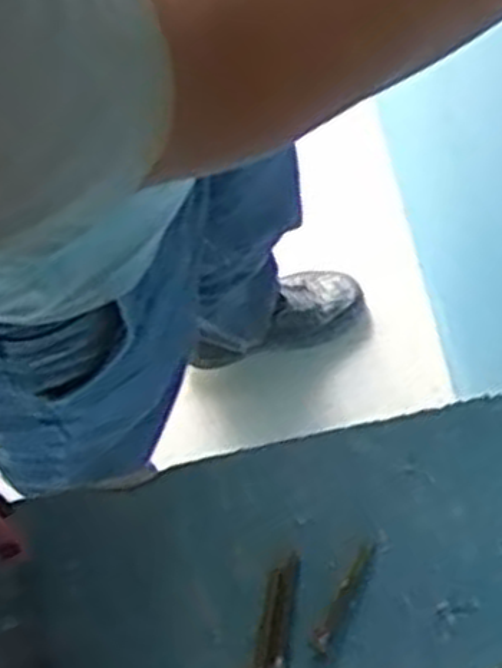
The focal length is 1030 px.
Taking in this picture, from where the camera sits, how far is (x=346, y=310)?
1.454m

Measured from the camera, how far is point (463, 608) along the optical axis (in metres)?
0.314

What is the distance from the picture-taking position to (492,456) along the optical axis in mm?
332

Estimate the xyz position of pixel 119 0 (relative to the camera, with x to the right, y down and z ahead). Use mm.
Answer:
(-38, -97, 312)

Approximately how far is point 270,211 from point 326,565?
0.744 meters

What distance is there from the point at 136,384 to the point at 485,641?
503mm

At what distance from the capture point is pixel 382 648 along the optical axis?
312mm

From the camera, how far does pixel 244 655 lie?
0.314 meters

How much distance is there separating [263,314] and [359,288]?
219mm

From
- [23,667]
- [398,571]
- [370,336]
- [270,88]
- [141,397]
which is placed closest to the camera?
[23,667]

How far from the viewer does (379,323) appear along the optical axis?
61.16 inches

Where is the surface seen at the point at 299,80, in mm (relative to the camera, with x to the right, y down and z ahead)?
(17, -87, 366)

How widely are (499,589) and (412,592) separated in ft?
0.089

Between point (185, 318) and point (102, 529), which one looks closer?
point (102, 529)

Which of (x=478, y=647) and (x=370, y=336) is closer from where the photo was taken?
(x=478, y=647)

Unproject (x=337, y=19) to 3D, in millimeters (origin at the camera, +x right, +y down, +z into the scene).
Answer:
(30, -108, 364)

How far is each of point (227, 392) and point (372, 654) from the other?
1.095 meters

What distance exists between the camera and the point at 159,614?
0.324 meters

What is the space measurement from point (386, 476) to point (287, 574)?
4.5cm

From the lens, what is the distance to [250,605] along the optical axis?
32.1cm

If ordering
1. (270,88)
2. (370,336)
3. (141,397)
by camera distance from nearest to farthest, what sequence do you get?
(270,88)
(141,397)
(370,336)

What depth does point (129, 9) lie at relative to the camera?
0.313 meters

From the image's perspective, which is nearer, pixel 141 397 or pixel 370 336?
pixel 141 397
